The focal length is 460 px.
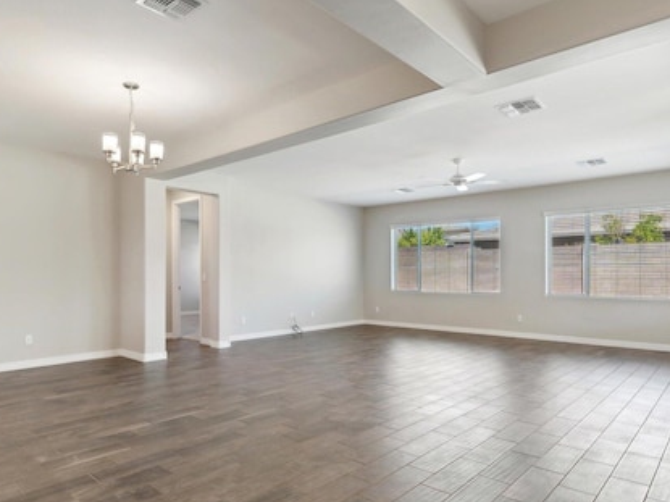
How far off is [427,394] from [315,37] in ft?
11.1

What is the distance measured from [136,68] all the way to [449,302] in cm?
748

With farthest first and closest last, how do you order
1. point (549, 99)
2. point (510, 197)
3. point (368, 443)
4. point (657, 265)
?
point (510, 197) > point (657, 265) > point (549, 99) > point (368, 443)

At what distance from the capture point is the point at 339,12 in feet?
7.57

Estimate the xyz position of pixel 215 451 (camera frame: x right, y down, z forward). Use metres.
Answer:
(-0.81, 1.36, 3.05)

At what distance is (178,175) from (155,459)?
3.98 metres

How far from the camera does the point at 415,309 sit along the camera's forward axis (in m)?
9.96

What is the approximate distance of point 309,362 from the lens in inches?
243

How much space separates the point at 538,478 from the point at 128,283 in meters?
5.59

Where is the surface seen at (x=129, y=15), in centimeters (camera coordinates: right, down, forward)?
(-124, -142, 277)

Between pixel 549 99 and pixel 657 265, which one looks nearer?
pixel 549 99

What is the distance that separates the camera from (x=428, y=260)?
9904mm

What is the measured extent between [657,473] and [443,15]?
2.97 meters

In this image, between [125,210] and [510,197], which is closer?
[125,210]

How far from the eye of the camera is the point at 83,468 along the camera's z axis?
275cm

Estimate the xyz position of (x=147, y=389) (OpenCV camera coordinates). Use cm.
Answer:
(-193, 143, 463)

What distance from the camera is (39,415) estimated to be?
3.74m

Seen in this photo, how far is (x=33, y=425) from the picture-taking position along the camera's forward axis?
350cm

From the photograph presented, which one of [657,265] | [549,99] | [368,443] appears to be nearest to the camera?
[368,443]

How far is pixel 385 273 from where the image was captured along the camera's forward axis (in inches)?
414

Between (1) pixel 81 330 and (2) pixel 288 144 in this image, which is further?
(1) pixel 81 330

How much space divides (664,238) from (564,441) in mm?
5435

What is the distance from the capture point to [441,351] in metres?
7.11
